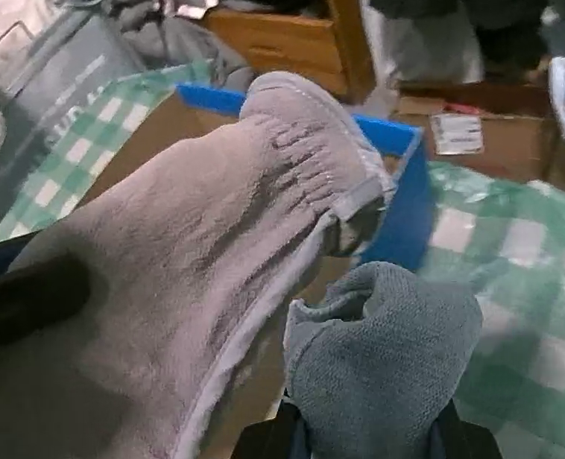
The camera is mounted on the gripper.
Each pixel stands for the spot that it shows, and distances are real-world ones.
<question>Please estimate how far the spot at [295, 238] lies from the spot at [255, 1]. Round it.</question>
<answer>103 centimetres</answer>
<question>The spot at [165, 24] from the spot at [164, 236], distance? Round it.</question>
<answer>95 centimetres</answer>
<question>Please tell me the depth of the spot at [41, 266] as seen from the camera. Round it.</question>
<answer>12 centimetres</answer>
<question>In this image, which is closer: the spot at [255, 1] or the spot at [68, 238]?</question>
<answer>The spot at [68, 238]</answer>
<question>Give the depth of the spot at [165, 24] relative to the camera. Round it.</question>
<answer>95 centimetres</answer>
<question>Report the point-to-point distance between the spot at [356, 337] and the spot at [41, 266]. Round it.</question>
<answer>9 centimetres</answer>
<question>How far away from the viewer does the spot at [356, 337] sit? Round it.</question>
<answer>10 centimetres</answer>
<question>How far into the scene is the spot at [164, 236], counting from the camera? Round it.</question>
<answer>15 centimetres</answer>
